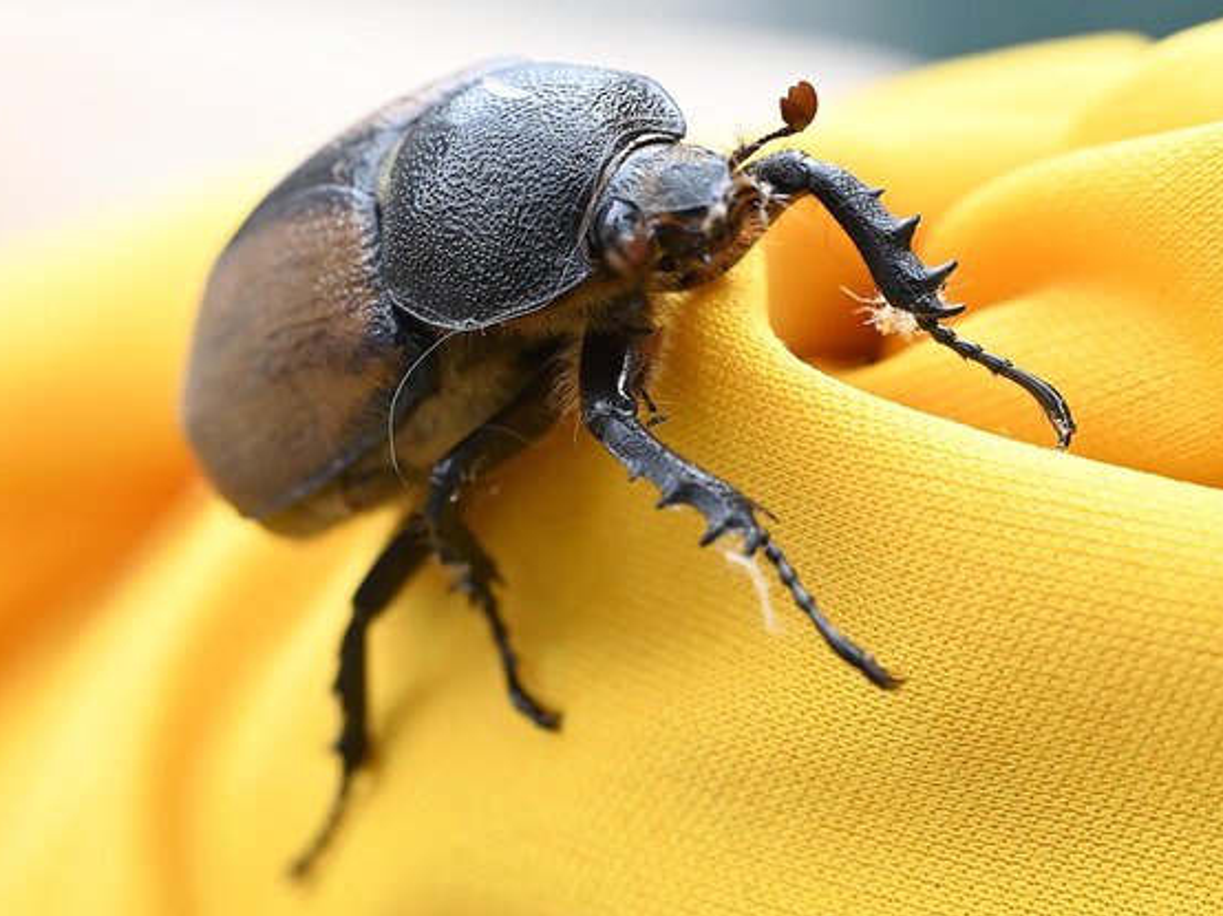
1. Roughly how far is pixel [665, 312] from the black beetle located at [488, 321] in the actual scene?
Close to 0.3 in.
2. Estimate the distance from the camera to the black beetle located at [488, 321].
3.3 in from the camera.
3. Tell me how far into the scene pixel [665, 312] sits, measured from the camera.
That's 3.3 in.
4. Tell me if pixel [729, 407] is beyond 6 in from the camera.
no
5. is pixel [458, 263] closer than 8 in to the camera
yes
